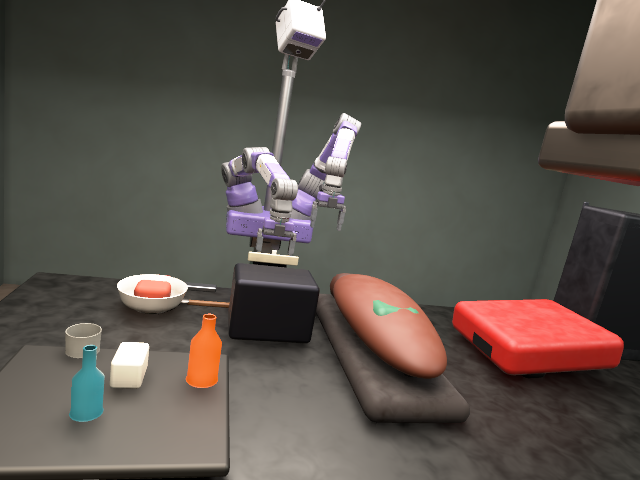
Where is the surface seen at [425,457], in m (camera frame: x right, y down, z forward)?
(0.213, 0.438, 0.855)

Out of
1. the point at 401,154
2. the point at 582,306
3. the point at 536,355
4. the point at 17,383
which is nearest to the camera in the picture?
the point at 17,383

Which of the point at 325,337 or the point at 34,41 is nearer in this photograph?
the point at 325,337

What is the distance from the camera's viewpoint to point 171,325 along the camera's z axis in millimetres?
1212

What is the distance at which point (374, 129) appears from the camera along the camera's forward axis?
3.32 meters

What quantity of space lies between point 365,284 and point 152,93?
2.41 meters

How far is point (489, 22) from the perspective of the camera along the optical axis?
3297mm

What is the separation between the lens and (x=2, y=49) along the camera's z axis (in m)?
2.67

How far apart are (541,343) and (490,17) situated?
2.99 m

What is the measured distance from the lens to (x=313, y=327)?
4.468 ft

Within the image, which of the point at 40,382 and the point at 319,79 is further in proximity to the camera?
the point at 319,79

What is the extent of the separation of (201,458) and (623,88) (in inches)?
36.50

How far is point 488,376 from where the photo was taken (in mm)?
1241

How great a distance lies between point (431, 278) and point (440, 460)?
301.3cm

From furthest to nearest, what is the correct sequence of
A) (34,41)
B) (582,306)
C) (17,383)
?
(34,41) → (582,306) → (17,383)

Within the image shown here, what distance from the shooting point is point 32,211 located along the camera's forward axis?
2961 mm

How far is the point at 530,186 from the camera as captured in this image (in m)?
3.74

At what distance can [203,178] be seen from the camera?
3.15m

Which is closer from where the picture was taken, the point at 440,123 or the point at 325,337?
the point at 325,337

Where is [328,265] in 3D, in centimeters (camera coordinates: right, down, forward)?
(7.1, 21.2, 353.2)

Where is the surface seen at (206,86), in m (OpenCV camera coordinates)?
(-0.800, -1.082, 2.992)

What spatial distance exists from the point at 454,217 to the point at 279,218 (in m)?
2.66

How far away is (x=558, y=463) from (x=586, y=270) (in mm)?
806
